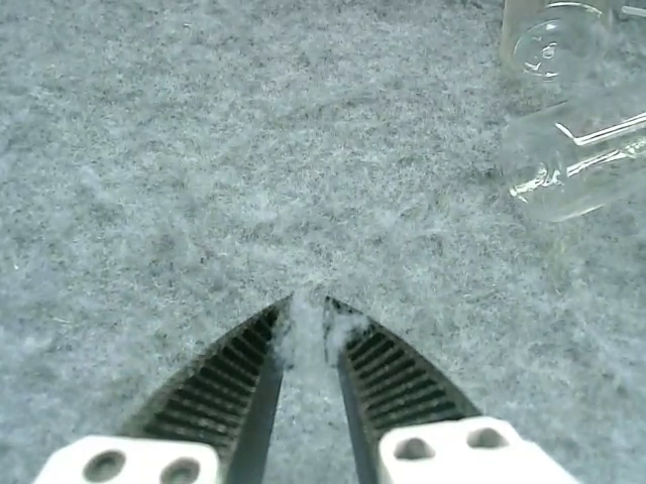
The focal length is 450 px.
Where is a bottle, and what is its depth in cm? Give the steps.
Location: (572, 156)
Edge pixels: (564, 102), (599, 207)
Span in pixels = sqrt((599 - 564)**2 + (207 - 102)**2) = 111 px
Actual span ~ 5.2 cm
Depth = focal length * actual span / span in pixels = 450 * 5.2 / 111 = 21.1 cm
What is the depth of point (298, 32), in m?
0.208
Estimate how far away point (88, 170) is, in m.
0.175
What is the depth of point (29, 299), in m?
0.157
